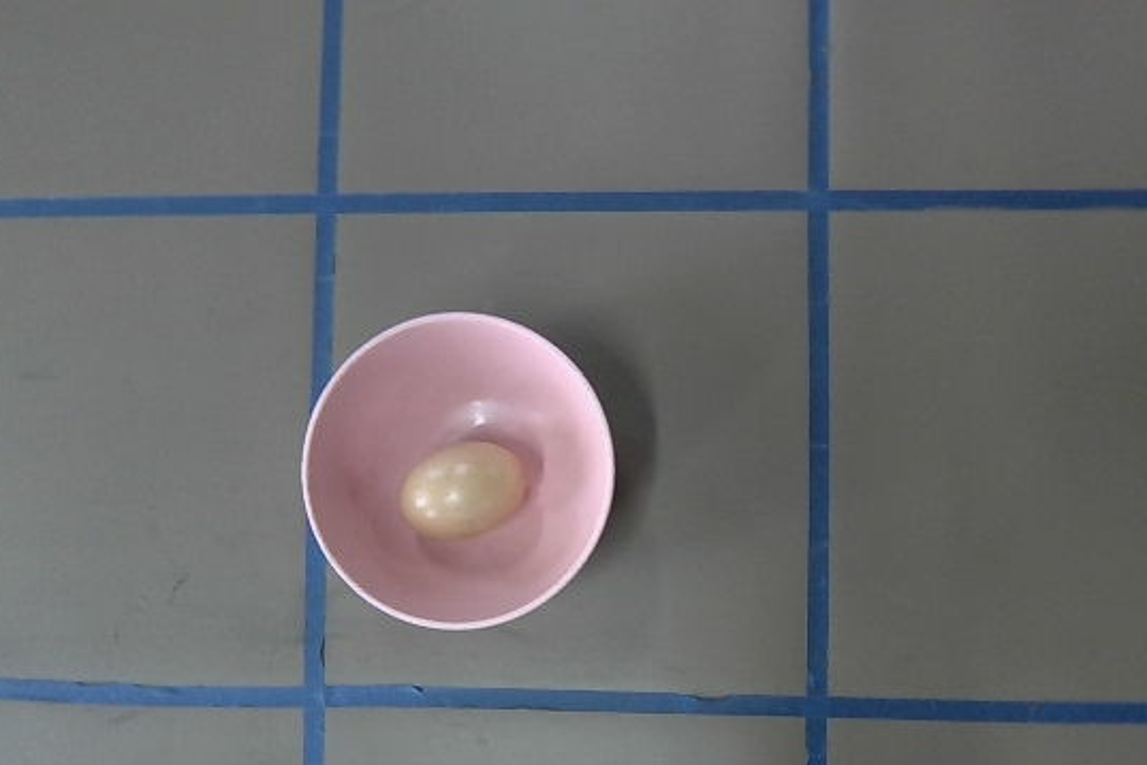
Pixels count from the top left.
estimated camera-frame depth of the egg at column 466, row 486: 17.9 inches
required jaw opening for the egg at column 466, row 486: 2.3 inches
